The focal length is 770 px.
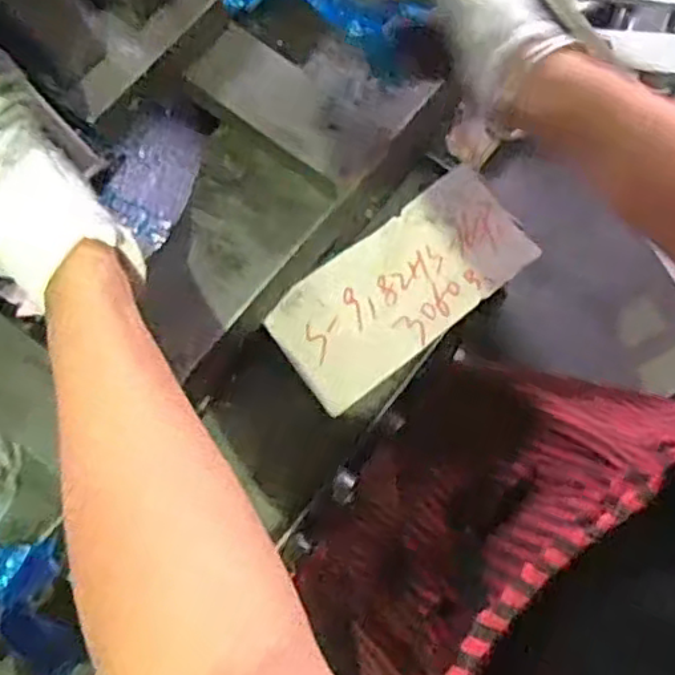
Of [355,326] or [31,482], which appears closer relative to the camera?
[31,482]

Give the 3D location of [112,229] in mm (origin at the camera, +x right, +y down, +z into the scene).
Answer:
(-104, -51, 364)

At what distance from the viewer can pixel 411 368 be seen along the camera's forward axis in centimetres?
56.5

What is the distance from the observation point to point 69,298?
1.141 ft

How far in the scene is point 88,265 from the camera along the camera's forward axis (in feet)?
1.162

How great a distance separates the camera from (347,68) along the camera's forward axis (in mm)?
517

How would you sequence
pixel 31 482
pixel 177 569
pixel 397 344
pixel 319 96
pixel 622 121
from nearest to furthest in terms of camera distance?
1. pixel 177 569
2. pixel 622 121
3. pixel 31 482
4. pixel 319 96
5. pixel 397 344

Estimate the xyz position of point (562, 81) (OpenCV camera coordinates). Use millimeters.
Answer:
(115, -130, 379)

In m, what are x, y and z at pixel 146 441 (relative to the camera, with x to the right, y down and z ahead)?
(-0.078, 0.043, 0.323)

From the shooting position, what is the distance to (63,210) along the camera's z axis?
35.7cm

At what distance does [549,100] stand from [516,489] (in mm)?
256

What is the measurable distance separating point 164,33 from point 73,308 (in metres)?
0.211

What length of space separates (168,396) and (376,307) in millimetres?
256

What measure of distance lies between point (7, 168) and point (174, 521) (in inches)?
7.14

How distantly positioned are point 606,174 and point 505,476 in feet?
0.767

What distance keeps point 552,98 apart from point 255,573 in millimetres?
269

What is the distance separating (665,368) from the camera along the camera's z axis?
4.006 ft

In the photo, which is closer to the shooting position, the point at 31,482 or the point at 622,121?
the point at 622,121

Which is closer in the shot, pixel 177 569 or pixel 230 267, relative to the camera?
pixel 177 569

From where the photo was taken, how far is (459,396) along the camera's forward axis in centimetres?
68.6

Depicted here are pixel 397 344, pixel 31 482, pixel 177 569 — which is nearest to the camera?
pixel 177 569

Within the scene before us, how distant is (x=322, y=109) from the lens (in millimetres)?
493

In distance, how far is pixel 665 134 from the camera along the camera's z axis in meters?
0.370
